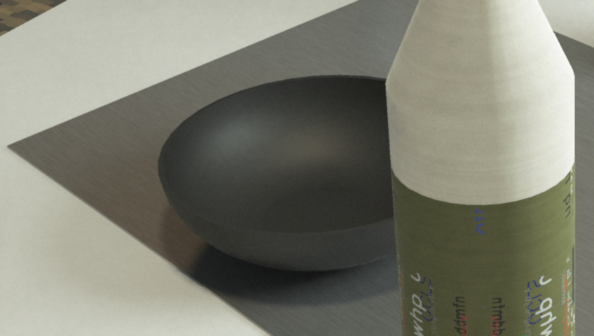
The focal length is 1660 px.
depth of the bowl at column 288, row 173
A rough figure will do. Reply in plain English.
The photo places the bowl at column 288, row 173 at a depth of 971 millimeters.

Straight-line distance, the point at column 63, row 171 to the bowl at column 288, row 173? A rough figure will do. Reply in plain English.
The distance separating the point at column 63, row 171 and the bowl at column 288, row 173 is roughly 143 millimeters.

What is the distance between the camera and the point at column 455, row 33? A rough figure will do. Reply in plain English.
The z-distance from the camera to the point at column 455, row 33 is 636 millimeters.

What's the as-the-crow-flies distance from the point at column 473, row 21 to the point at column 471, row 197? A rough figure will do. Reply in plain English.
A string stretched from the point at column 473, row 21 to the point at column 471, row 197 would measure 71 millimeters.

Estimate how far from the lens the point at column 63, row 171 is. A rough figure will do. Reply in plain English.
The estimated depth of the point at column 63, row 171 from the camera is 1010 millimeters.

